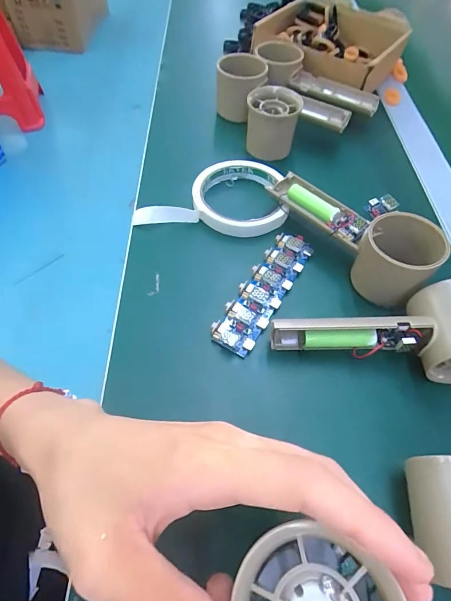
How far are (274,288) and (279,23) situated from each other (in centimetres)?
40.1

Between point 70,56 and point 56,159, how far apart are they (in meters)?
0.60

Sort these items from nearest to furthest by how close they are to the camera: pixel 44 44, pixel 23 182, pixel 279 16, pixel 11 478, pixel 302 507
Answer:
1. pixel 302 507
2. pixel 11 478
3. pixel 279 16
4. pixel 23 182
5. pixel 44 44

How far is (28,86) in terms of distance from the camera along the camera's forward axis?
4.289 feet

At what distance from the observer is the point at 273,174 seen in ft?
1.16

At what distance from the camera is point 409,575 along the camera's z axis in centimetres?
10.9

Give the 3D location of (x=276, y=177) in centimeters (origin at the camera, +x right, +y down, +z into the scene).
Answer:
(5.2, -12.5, 35.3)

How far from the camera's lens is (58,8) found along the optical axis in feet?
4.92

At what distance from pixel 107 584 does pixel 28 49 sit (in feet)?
6.76

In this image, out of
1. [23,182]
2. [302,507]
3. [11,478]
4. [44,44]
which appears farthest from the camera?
[44,44]

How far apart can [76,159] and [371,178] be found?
141.3 cm

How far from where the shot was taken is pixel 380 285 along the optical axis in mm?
273

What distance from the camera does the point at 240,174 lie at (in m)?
0.36

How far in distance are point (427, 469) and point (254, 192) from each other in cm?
27.5

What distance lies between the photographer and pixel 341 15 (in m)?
0.48

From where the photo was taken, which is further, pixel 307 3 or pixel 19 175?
pixel 19 175

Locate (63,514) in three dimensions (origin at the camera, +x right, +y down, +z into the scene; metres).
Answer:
(-0.063, 0.083, 0.135)

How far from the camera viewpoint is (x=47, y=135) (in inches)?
54.35

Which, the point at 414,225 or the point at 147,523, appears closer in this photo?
the point at 147,523

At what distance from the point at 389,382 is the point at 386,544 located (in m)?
0.17

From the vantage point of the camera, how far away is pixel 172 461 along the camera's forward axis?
0.13 meters

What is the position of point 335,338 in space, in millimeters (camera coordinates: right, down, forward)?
(77, 27, 245)

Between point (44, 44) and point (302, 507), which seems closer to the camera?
point (302, 507)
